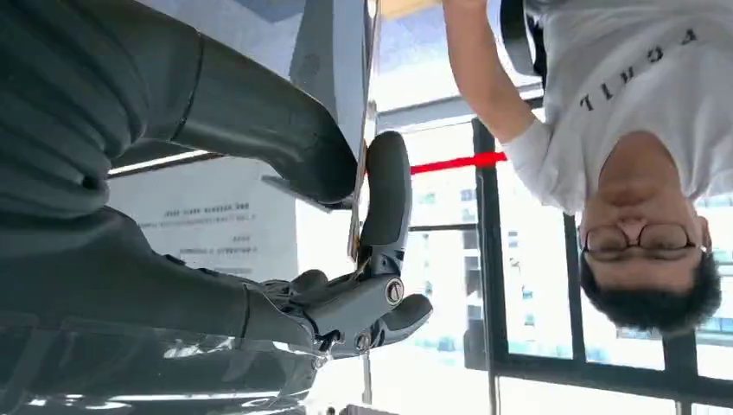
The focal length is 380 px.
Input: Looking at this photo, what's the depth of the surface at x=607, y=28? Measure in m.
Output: 0.702
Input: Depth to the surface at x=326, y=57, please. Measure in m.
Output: 1.199
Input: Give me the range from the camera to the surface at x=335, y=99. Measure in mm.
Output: 1162
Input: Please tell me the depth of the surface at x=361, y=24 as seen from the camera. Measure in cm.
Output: 134.0
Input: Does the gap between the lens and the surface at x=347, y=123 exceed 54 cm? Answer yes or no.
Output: yes
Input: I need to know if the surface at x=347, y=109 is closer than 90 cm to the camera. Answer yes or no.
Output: no
